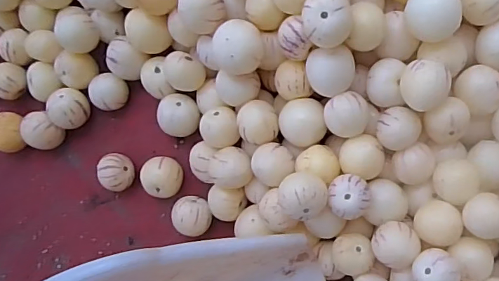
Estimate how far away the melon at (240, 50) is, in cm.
46.7
